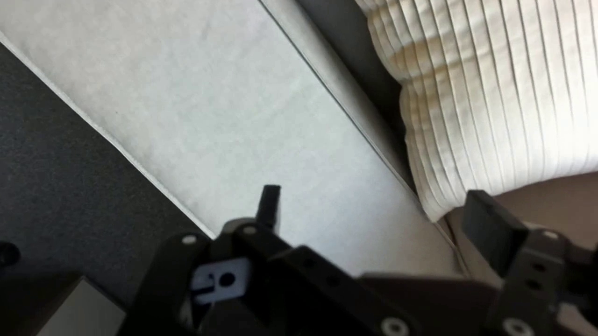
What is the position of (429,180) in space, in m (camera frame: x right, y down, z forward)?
(0.143, 0.014, 0.384)

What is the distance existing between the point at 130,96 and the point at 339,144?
235 mm

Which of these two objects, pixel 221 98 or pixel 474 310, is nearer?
pixel 474 310

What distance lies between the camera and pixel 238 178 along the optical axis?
404 mm

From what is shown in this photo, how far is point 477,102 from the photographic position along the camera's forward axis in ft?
1.030

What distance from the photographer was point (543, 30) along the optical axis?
276 mm

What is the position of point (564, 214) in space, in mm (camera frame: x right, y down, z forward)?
(276, 49, 361)

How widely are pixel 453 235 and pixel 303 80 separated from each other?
11.02 inches

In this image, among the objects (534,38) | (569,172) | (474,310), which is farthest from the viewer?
(569,172)

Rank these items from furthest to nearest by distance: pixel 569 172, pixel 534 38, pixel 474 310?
pixel 569 172 → pixel 534 38 → pixel 474 310

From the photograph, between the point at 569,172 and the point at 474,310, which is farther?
the point at 569,172

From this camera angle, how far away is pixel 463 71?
0.305m

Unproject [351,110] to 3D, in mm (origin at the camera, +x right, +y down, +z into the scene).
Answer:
(57, -66, 393)

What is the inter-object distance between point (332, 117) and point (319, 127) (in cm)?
1.8

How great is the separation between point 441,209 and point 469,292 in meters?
0.337

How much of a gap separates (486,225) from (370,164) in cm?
27.0

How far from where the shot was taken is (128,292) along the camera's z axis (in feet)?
3.515

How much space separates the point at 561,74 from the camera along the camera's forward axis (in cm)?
28.7

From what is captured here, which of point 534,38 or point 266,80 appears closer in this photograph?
point 534,38

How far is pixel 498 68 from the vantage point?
0.974 ft

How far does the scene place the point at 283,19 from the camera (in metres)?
0.355

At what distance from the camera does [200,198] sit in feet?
1.365

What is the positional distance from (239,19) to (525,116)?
0.936 ft
